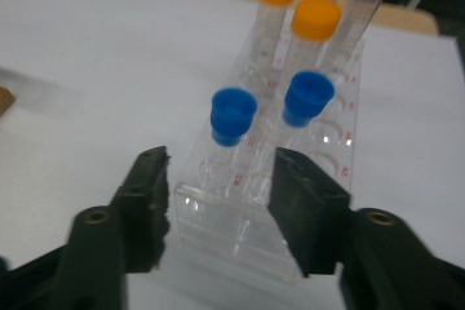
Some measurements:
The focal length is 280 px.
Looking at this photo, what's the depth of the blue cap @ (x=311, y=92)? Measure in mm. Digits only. 106
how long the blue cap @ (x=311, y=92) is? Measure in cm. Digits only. 2
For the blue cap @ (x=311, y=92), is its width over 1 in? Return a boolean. false
